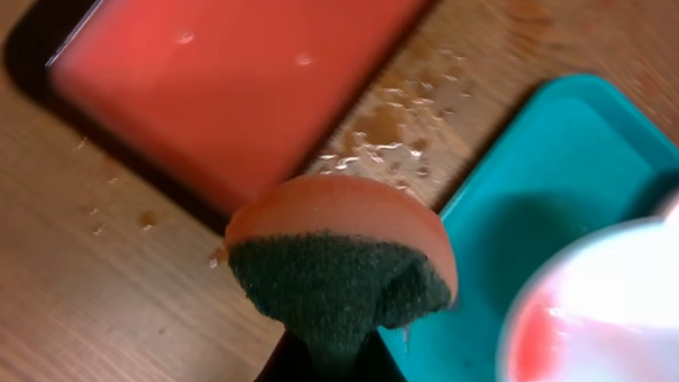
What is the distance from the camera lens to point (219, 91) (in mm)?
259

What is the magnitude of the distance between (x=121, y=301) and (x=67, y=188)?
8.8 cm

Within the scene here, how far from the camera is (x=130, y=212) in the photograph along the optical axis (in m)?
0.261

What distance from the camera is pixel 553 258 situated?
30.9cm

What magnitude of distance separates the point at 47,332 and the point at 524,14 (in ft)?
1.409

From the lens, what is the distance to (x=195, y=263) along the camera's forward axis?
0.886 feet

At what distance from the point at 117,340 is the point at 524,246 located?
1.053 feet

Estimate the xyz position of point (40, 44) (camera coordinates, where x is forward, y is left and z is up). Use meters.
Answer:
(0.241, 0.200, 0.098)

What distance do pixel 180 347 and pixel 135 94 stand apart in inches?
7.25

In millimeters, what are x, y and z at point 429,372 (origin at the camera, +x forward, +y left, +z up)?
(300, -72, -146)

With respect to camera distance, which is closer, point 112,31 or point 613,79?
point 112,31

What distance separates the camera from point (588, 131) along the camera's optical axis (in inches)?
12.08

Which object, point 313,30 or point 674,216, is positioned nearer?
point 313,30

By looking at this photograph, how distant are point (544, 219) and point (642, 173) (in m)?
0.097

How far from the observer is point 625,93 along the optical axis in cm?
31.2

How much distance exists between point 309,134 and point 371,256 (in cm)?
20.5

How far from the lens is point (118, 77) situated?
24.8cm

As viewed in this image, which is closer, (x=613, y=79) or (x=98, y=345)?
(x=98, y=345)

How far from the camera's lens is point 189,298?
0.271 m

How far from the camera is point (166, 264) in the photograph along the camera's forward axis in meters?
0.267

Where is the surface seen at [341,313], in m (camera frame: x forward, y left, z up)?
(0.072, 0.000, -0.024)
